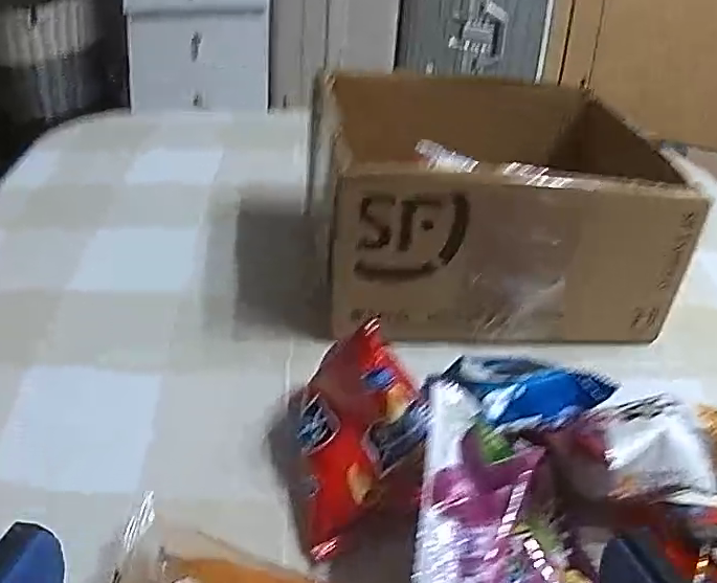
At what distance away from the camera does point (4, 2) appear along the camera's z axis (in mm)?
1733

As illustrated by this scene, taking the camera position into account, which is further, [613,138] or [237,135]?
[237,135]

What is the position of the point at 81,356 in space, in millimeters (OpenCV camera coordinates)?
(-168, 37, 362)

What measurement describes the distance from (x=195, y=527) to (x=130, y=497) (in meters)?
0.037

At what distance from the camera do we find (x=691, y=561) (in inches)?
9.56

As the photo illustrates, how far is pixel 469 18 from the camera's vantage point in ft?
6.186

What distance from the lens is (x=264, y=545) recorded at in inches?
10.56

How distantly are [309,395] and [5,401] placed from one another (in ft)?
0.579

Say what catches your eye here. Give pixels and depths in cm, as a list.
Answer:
- open SF cardboard box (503, 240): 36.7 cm
- red bag (354, 439): 28.6 cm

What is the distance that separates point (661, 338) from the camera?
0.422m

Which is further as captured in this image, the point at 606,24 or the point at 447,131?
the point at 606,24

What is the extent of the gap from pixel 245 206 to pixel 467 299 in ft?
0.758

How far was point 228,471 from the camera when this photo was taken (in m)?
0.303

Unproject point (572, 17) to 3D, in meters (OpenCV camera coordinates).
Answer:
(0.883, -1.147, 2.396)

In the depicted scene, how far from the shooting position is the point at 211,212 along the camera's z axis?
0.519 m

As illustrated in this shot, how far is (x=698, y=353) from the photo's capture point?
41.2 centimetres

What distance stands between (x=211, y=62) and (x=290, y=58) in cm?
24.3

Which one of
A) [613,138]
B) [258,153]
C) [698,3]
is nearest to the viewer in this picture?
[613,138]
